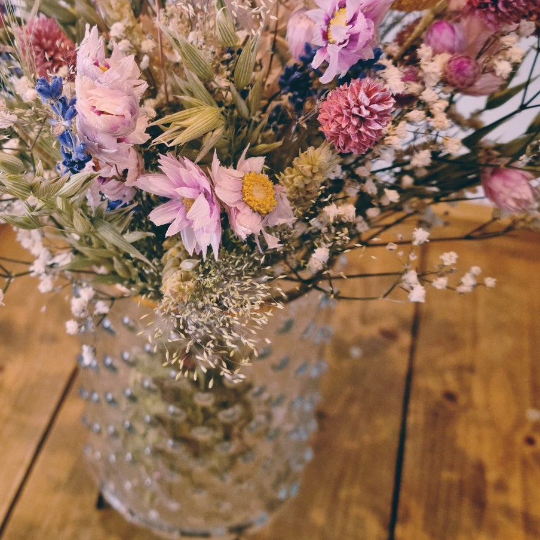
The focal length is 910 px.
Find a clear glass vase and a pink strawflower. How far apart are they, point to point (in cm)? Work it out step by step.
Clear glass vase: pixel (202, 429), depth ≈ 45.7 cm
Pink strawflower: pixel (108, 101), depth ≈ 29.9 cm
Offset in the image plane ≈ 16.2 cm
Depth offset = 45.7 − 29.9 = 15.8 cm
Straight-line distance = √(offset in the image plane² + depth offset²) = √(16.2² + 15.8²) = 22.6 cm
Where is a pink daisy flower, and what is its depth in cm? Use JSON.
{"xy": [349, 21], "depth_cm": 31.0}
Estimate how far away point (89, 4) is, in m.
0.399
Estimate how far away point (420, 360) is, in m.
0.623
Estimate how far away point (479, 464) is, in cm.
55.7
